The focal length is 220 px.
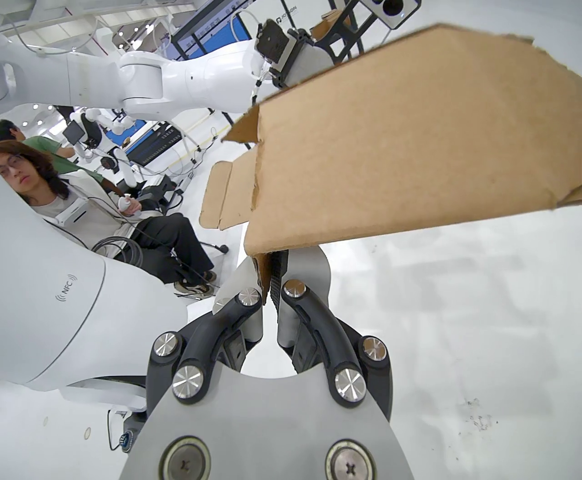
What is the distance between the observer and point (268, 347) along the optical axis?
292 mm

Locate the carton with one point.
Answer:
(401, 136)

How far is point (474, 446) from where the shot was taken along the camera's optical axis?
147 mm

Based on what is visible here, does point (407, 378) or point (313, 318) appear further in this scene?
point (407, 378)

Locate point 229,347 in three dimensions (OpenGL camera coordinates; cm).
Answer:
(-1.9, -4.1, -7.5)

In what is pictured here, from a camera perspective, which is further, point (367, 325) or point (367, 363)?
point (367, 325)

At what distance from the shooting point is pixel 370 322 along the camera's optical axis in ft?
0.804

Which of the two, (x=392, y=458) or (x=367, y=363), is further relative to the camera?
(x=367, y=363)

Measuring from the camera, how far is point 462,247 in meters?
0.238

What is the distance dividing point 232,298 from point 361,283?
0.232 metres

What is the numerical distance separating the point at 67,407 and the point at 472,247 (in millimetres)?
2278

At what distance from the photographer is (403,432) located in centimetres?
17.7

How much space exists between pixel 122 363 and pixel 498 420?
44.1 centimetres

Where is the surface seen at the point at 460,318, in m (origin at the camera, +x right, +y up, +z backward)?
(0.176, -0.088, -0.203)

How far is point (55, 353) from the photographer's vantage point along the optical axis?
253 mm

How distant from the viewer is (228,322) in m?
0.075

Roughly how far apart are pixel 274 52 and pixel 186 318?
0.458 m

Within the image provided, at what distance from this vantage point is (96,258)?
0.335 metres
